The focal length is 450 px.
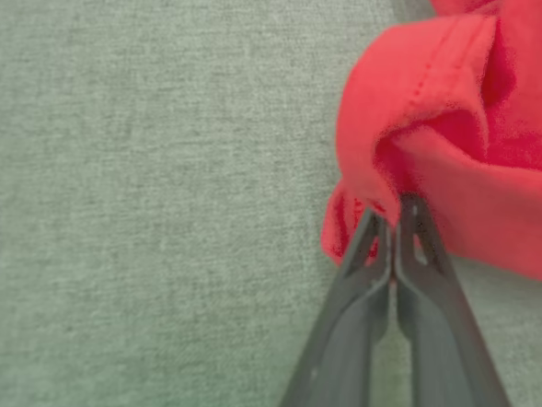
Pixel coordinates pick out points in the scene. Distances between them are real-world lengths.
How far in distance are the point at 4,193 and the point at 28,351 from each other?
4.2 centimetres

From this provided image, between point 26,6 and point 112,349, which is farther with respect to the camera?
point 26,6

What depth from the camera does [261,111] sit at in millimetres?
137

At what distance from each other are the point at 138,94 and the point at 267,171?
0.155 ft

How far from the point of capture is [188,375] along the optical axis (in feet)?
0.36

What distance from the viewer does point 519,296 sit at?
108 millimetres

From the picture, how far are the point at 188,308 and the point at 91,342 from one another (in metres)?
0.02

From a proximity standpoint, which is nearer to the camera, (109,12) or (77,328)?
(77,328)

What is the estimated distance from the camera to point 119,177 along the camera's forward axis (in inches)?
5.20

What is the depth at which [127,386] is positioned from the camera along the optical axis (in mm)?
111

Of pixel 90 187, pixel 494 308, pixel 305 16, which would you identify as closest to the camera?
pixel 494 308

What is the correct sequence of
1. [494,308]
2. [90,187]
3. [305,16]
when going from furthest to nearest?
[305,16] → [90,187] → [494,308]

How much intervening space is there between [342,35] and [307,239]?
7.6cm

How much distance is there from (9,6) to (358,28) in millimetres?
117

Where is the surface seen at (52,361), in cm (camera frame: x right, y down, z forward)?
(-4.8, 3.6, 11.4)

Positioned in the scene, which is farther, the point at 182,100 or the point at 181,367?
the point at 182,100

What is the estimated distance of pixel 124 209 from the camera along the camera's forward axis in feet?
0.42

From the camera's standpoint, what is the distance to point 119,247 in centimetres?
12.4

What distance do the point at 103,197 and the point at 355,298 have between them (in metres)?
0.08

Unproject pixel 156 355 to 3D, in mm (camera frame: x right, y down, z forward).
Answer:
(-25, 35, 112)

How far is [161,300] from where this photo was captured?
0.12 m

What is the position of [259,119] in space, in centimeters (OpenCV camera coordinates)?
(-0.3, -2.5, 13.6)

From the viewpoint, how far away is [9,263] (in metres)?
0.12
